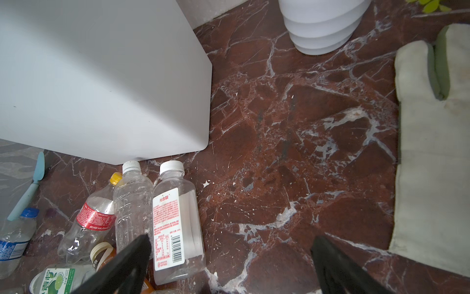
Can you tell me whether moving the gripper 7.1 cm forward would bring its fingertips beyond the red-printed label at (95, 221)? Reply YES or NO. NO
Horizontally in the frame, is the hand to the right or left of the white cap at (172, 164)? right
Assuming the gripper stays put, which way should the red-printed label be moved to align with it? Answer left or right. right
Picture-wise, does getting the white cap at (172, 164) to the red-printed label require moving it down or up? down
